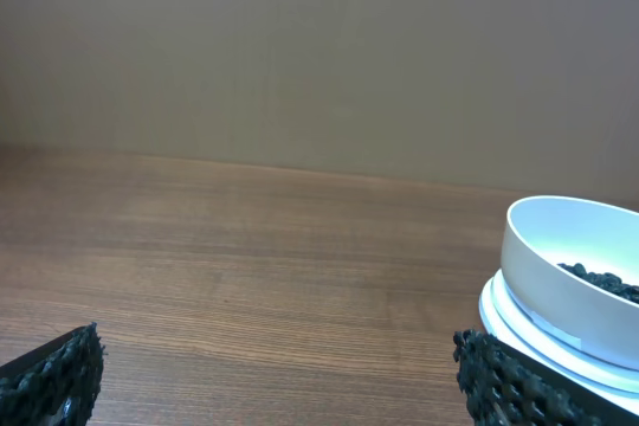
required lateral move for the white bowl located at column 563, row 230 ... right
the scale located at column 634, row 389 side-to-side offset ... 24 centimetres to the right
